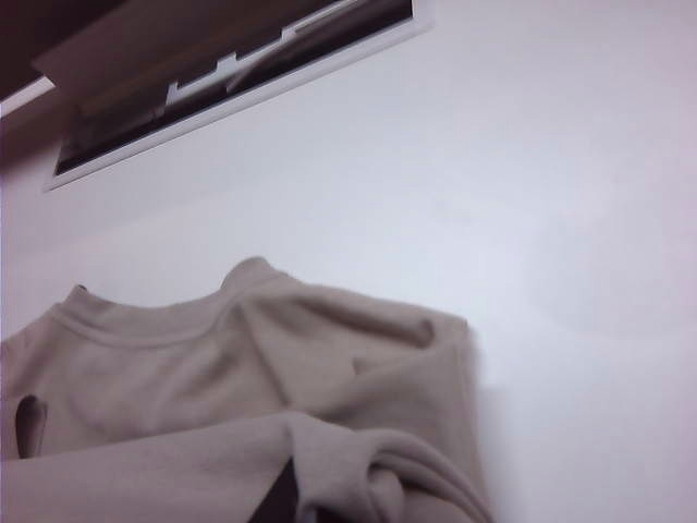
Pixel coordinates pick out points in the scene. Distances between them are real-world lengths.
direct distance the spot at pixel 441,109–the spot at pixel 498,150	4.7 centimeters
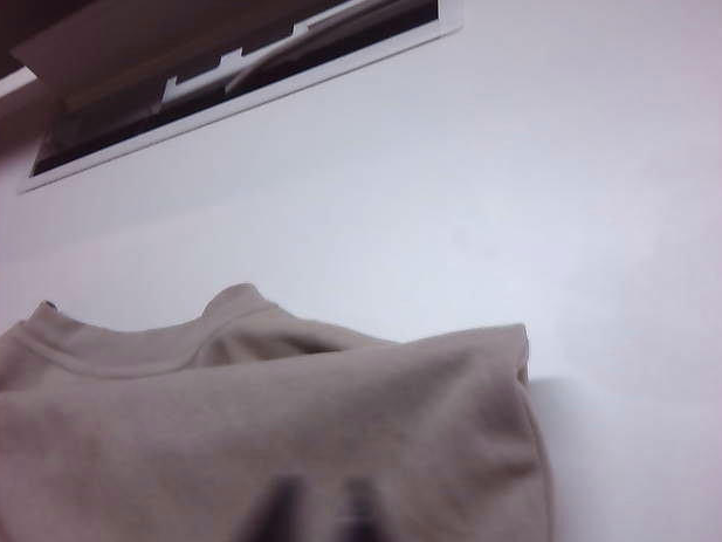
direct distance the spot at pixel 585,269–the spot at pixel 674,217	3.6 centimeters
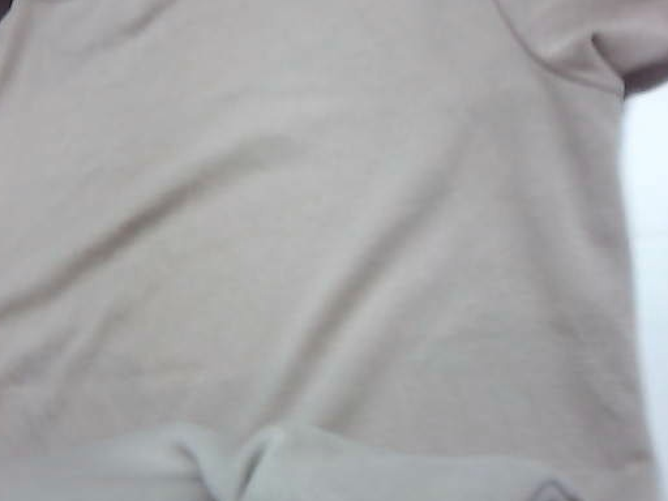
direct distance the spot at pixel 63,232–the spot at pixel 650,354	33.9 centimeters
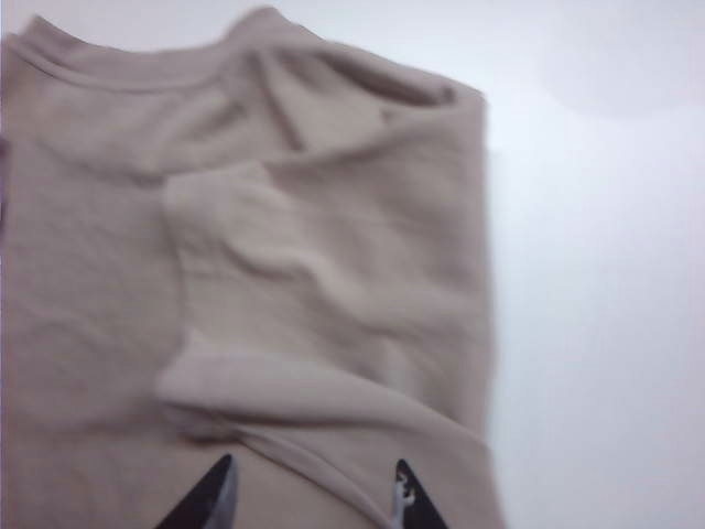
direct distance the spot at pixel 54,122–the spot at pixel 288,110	16.0 centimeters
